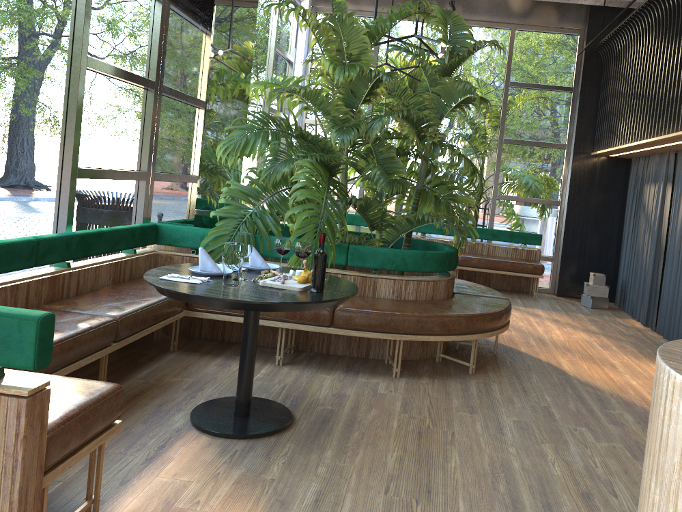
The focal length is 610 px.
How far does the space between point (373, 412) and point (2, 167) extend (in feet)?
7.98

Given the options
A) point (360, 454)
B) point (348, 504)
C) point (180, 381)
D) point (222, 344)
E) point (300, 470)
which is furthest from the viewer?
point (222, 344)

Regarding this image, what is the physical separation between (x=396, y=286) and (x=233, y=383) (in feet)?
4.61

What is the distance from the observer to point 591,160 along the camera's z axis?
809 cm

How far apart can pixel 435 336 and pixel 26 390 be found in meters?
2.80

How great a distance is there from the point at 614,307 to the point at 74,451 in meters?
7.31

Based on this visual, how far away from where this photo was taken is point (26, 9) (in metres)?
3.36

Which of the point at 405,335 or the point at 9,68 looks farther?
the point at 405,335

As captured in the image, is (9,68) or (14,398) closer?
(14,398)

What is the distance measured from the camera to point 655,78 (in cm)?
590

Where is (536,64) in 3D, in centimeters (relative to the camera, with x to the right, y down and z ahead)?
(279, -273, 829)

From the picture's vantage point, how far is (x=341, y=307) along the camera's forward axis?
4.15 metres

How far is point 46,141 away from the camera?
12.1 ft

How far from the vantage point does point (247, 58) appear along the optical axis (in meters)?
5.55

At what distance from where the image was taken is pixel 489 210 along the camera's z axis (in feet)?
28.3

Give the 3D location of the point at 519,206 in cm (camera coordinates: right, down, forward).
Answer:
(258, -70, 854)

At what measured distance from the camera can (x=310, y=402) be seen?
3.68 metres

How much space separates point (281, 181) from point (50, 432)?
3.25 meters

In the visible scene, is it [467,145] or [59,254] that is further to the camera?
[467,145]

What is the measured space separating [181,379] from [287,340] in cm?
101

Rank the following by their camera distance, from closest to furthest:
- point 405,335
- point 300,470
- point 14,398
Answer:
point 14,398
point 300,470
point 405,335

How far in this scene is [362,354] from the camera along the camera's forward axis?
4.67m

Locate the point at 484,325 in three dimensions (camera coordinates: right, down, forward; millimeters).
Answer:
(1041, 500, 4373)
